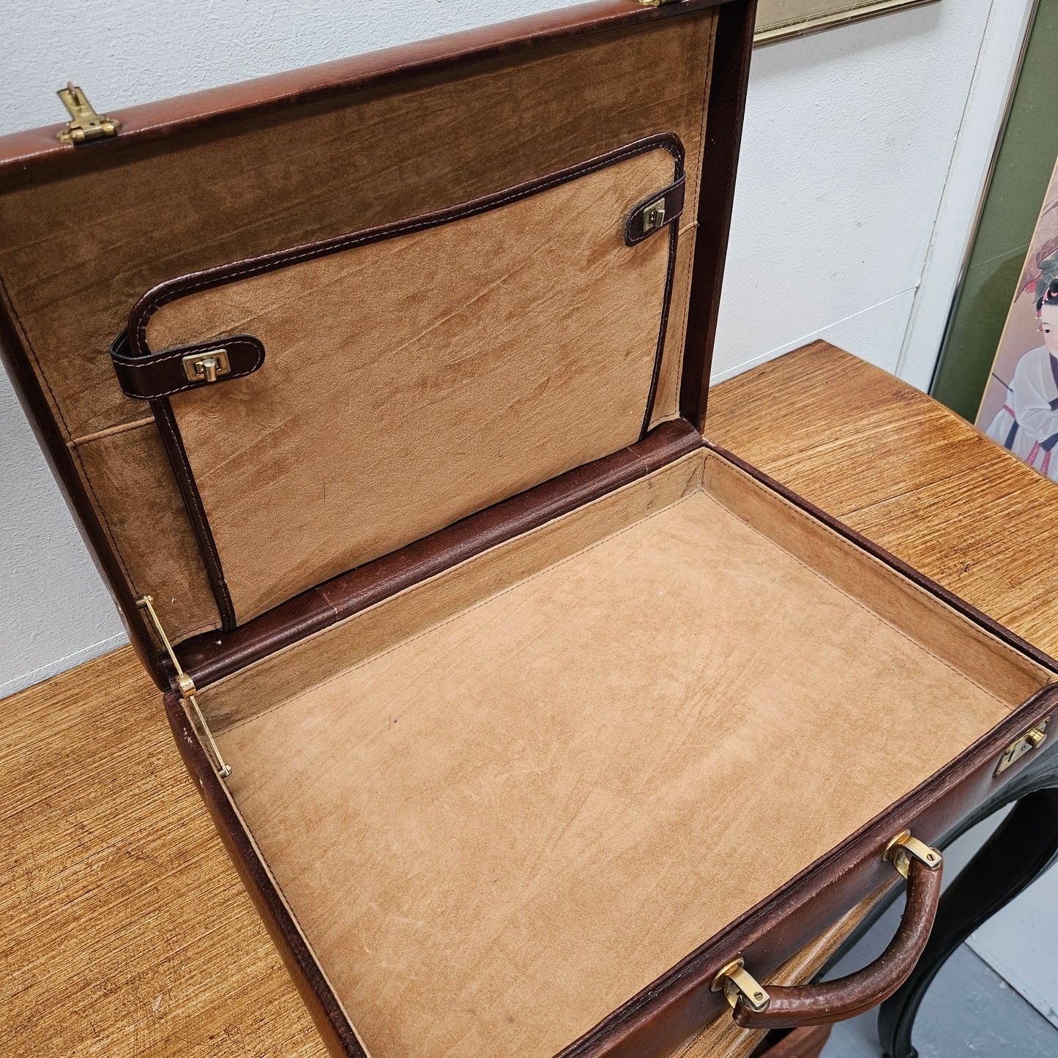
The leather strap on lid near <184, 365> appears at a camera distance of 68.4 cm.
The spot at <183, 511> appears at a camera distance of 73.9 cm.
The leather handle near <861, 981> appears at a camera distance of 68.5 cm.
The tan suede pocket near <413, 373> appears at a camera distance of 77.1 cm.
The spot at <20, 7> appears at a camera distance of 70.2 cm.
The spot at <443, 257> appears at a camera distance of 74.3 cm.
